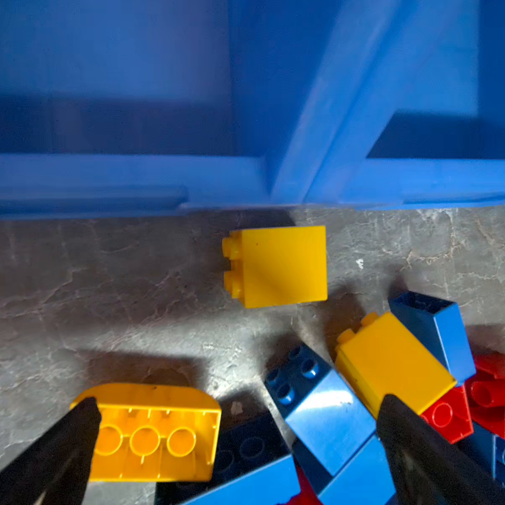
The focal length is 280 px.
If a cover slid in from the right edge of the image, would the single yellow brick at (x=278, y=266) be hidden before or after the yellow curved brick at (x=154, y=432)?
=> before
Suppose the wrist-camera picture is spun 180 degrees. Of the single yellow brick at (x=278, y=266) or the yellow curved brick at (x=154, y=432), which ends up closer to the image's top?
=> the yellow curved brick
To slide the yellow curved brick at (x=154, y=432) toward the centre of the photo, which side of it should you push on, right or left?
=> left
